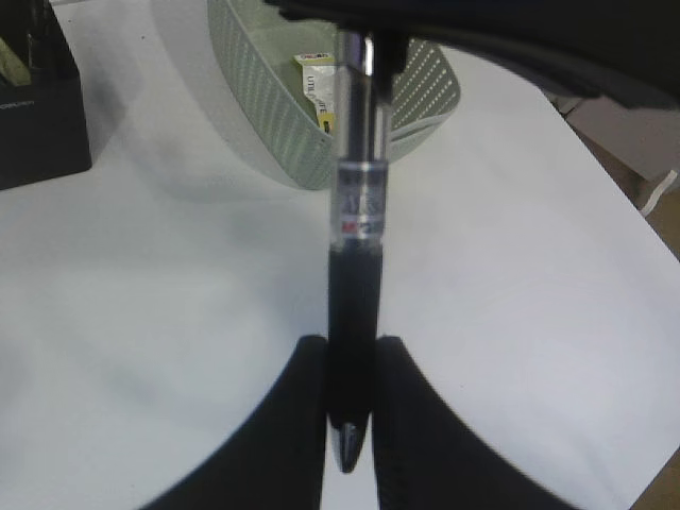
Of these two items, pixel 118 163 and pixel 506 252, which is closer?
pixel 118 163

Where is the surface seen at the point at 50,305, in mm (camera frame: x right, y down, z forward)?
(-189, 44, 344)

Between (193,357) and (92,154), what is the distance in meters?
0.175

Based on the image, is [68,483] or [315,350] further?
[68,483]

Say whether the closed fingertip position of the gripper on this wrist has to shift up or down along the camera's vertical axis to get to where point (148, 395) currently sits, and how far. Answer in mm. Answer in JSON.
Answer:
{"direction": "down", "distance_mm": 69}

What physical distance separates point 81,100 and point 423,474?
1.096ft

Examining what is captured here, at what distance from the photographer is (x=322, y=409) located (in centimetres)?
10.0

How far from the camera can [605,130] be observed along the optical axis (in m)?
1.764

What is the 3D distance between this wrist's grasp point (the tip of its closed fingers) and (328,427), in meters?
0.012

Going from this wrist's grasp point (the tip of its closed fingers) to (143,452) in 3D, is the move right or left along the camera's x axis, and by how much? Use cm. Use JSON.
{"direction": "left", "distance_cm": 12.3}

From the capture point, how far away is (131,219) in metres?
0.387

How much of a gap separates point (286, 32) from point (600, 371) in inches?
16.93

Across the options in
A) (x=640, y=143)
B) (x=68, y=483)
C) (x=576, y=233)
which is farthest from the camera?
(x=640, y=143)

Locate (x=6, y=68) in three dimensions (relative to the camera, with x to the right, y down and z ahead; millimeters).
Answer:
(-216, -110, 342)

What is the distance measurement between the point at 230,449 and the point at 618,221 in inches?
22.85

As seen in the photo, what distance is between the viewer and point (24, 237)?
357 millimetres

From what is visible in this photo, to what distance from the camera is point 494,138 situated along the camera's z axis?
55.6cm

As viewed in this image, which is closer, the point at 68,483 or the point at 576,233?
the point at 68,483

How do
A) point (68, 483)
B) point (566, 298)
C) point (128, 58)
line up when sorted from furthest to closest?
1. point (566, 298)
2. point (128, 58)
3. point (68, 483)

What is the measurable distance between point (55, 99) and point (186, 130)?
0.418ft

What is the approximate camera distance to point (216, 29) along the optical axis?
1.420ft

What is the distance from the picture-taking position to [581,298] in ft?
1.632

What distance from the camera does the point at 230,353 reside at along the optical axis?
367 mm

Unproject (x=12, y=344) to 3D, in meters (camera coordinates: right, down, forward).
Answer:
(-0.203, 0.066, 0.326)

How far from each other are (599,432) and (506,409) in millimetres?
90

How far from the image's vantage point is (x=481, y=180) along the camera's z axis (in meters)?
0.523

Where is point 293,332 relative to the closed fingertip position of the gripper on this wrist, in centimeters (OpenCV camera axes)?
(-3.7, 3.8, 26.8)
